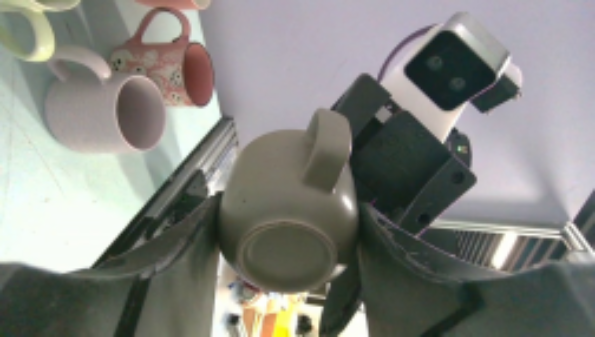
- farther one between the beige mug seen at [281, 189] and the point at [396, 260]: beige mug seen at [281, 189]
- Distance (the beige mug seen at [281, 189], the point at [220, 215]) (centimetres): 2.7
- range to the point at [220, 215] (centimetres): 11.8
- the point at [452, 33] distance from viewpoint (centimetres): 16.4
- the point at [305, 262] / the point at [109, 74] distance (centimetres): 31.4
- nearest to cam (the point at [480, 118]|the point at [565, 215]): point at [480, 118]
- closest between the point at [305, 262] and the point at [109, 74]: point at [305, 262]
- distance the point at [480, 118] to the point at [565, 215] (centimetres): 40.5
